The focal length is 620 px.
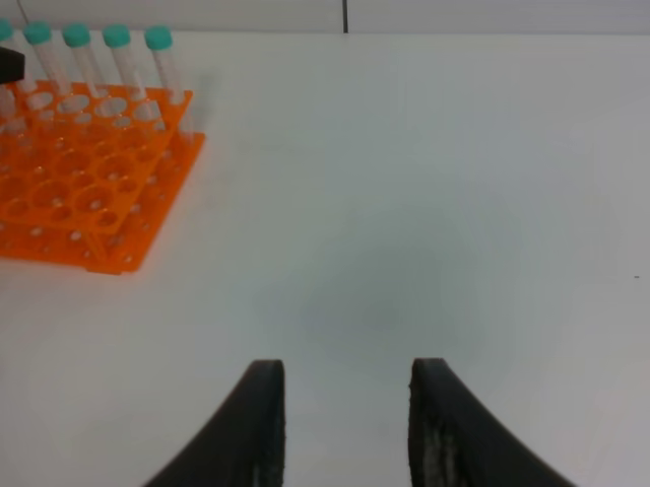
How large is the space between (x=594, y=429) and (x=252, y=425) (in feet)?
1.145

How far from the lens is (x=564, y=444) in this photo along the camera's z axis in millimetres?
375

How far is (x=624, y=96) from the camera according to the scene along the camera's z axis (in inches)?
23.31

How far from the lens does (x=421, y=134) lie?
1.864 feet

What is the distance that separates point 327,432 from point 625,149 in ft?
1.192

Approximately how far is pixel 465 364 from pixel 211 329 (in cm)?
17.6

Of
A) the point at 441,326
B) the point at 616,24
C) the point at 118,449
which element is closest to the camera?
the point at 118,449

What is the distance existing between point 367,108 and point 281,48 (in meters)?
0.139

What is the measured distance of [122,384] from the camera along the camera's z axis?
0.412 m

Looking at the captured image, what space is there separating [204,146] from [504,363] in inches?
12.78

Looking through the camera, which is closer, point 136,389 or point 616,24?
point 136,389

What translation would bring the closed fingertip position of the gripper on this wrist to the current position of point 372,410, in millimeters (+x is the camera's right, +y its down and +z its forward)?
(26, 75, 273)

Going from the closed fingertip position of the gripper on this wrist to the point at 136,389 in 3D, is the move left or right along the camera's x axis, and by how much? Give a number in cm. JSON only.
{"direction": "left", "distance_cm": 12.8}

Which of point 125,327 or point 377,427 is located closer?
point 377,427

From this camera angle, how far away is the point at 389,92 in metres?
0.611

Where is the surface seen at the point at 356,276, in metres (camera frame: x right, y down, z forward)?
(0.022, 0.024, 0.463)

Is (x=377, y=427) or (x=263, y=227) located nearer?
(x=377, y=427)

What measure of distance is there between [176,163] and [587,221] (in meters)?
0.342

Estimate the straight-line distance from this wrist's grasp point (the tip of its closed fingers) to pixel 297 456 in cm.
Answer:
27.5

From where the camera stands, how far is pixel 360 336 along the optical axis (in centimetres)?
42.9

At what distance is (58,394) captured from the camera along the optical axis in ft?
1.342

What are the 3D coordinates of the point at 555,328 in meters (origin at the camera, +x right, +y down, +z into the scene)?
(0.156, 0.057, 0.428)

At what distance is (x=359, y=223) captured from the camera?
498mm

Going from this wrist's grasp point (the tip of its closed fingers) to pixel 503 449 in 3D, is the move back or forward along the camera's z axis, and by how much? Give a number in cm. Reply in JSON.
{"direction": "back", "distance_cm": 3.5}

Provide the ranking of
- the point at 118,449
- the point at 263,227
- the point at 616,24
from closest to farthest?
the point at 118,449 → the point at 263,227 → the point at 616,24

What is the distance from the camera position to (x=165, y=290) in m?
0.462

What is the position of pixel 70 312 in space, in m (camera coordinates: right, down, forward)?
(-0.186, 0.050, 0.452)
